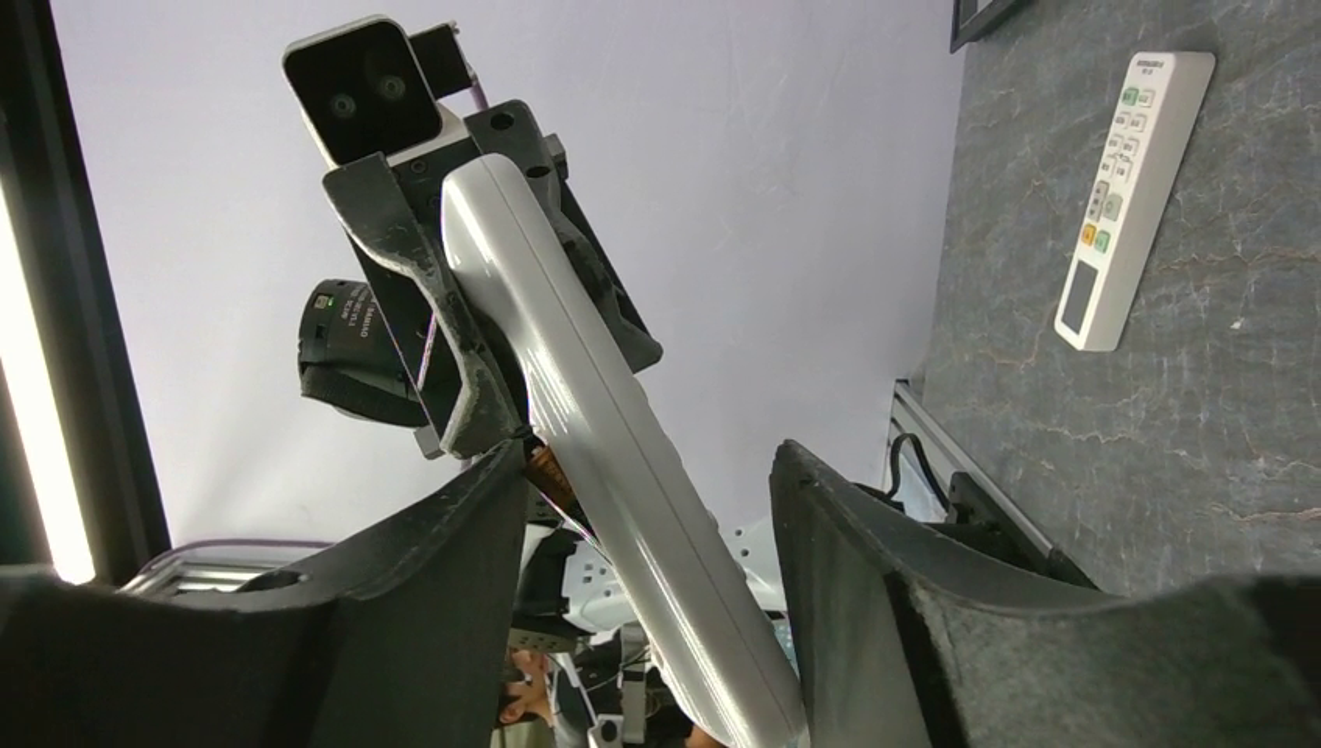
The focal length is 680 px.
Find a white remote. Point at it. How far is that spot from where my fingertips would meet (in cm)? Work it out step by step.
Where the fingertips would meet: pixel (649, 452), depth ≈ 15.0 cm
White remote: pixel (1167, 78), depth ≈ 30.5 cm
Forward = object depth - fingertip depth = 30.5 - 15.0 = 15.5 cm
Right of the fingertips ≈ 23.5 cm
Down from the fingertips ≈ -15.3 cm
Distance = sqrt(forward^2 + right^2 + down^2) = sqrt(15.5^2 + 23.5^2 + (-15.3)^2) = 32.0 cm
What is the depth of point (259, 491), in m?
0.857
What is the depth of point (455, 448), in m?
0.188
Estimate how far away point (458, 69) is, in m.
0.245
